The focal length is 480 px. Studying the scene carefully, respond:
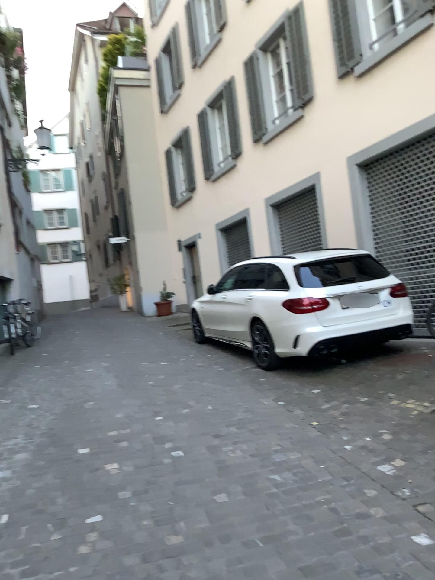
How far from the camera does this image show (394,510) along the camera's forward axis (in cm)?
260

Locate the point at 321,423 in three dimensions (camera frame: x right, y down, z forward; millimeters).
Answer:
(869, 1156, 3990)

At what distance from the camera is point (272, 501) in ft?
9.13

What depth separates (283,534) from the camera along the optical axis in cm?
244

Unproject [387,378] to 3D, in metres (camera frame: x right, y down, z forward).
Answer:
(1.69, 0.93, 4.77)

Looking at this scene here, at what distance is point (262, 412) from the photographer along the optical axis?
441 centimetres

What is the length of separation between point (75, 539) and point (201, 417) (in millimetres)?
1952

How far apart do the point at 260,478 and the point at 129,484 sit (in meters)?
0.85

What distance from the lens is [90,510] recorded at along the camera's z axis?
2852 millimetres

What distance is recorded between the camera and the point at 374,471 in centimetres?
307

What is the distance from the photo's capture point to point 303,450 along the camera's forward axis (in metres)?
3.48

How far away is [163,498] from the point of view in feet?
9.58

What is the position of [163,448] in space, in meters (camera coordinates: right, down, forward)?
(-0.41, 1.26, 3.70)

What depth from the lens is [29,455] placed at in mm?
3775
